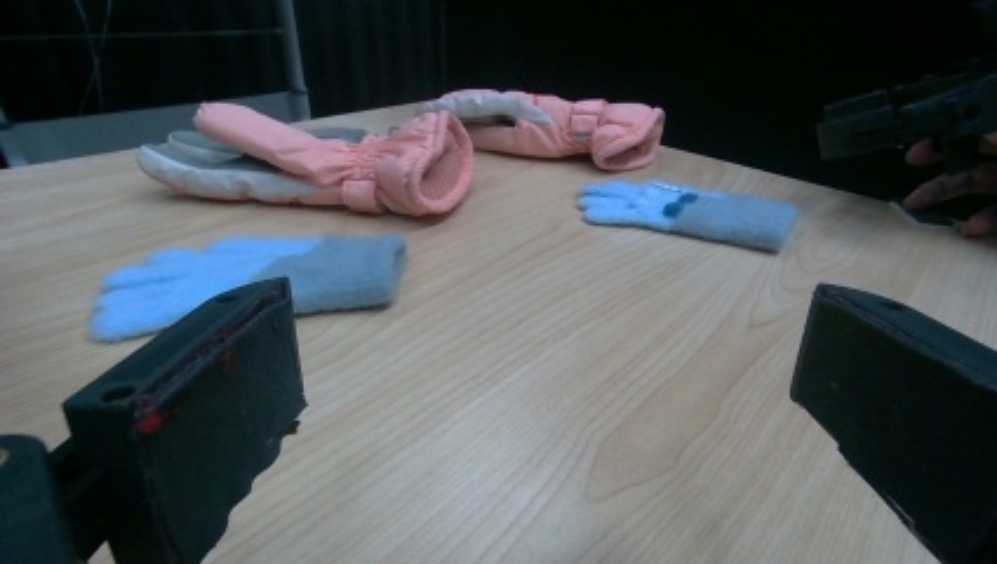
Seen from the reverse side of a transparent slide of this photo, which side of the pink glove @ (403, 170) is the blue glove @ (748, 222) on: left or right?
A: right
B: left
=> B
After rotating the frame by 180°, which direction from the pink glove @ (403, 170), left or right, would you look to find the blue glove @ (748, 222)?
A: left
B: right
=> A
